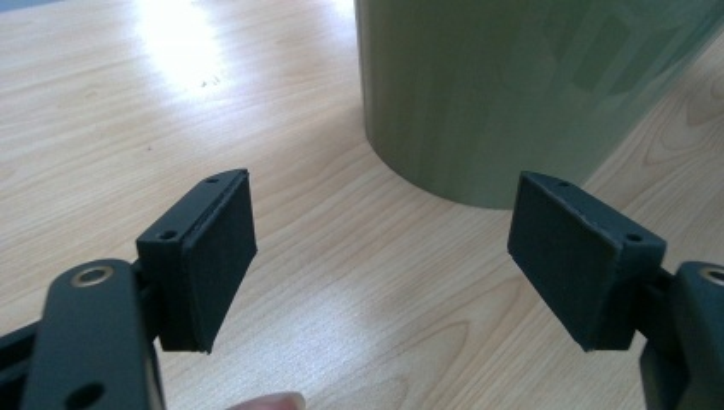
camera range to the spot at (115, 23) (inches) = 14.2
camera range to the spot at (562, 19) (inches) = 5.1
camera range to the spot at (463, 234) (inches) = 8.0
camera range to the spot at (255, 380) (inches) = 6.1
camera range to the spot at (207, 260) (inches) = 3.1
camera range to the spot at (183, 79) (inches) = 11.7
